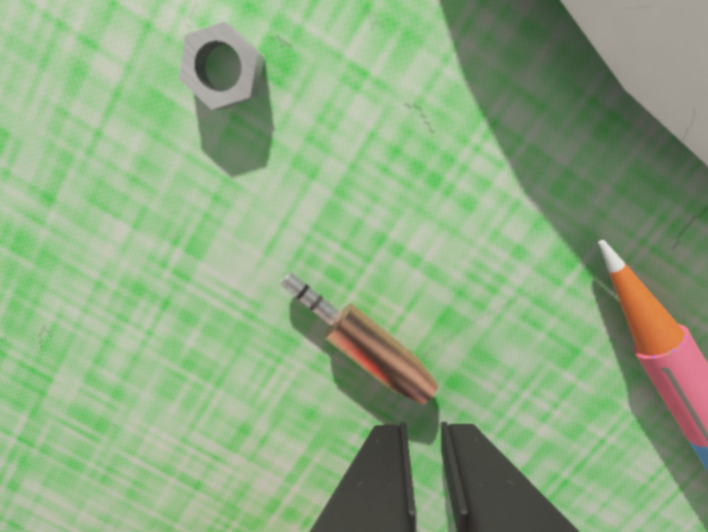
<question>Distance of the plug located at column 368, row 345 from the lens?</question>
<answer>Roughly 11.0 cm.</answer>
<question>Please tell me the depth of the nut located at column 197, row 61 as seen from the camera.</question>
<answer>Roughly 10.1 cm.</answer>
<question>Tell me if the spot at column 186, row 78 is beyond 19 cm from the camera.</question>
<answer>No.</answer>
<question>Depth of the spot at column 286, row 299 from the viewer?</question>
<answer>Roughly 11.7 cm.</answer>
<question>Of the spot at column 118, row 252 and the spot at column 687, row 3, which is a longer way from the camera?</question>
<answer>The spot at column 118, row 252.</answer>
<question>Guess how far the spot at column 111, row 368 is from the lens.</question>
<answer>Roughly 12.3 cm.</answer>
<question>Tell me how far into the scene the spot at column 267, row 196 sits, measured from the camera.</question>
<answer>Roughly 11.2 cm.</answer>
